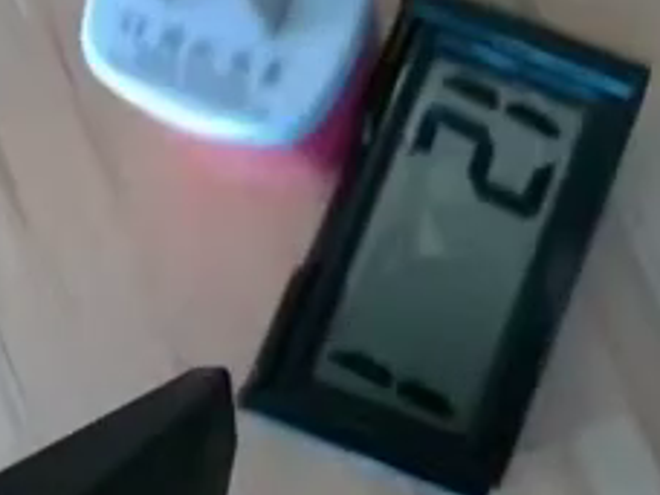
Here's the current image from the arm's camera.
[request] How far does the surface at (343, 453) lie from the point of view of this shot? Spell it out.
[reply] one hundred twenty-three millimetres
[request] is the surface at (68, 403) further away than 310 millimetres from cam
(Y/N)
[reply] N
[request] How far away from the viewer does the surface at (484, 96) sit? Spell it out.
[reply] one hundred twenty-five millimetres
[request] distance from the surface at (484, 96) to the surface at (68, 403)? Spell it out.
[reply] seventy-four millimetres
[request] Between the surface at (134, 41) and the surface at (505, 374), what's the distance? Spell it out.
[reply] sixty-one millimetres
